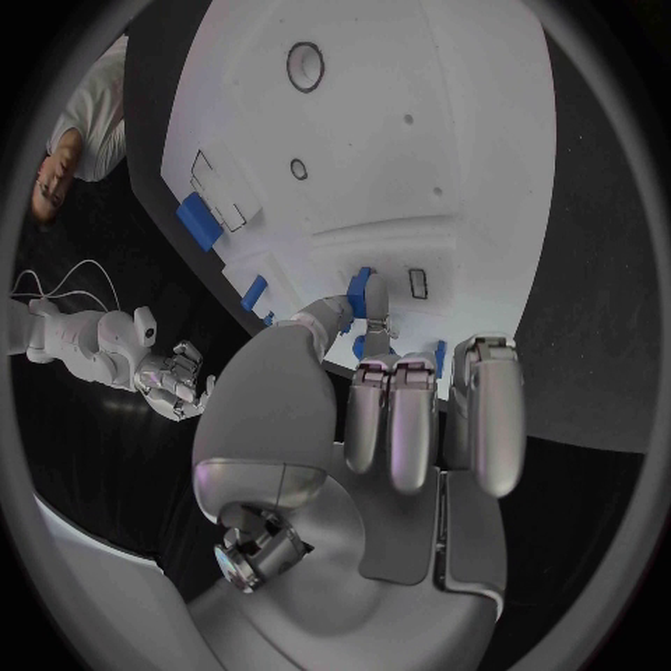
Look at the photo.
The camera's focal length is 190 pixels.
As the crow flies, the board at 420,169 to the spot at pixel 168,266 is six hundred fifty-seven millimetres.
As the crow flies, the spot at pixel 389,146 to the spot at pixel 329,168 is thirty-six millimetres.
As the crow flies, the spot at pixel 361,248 to the spot at pixel 238,270 is one hundred eighty-four millimetres.
As the crow flies, the spot at pixel 196,263 to the spot at pixel 288,140 is three hundred ninety-two millimetres.
The z-distance from the camera to the board at 420,169 is seventy-two millimetres.
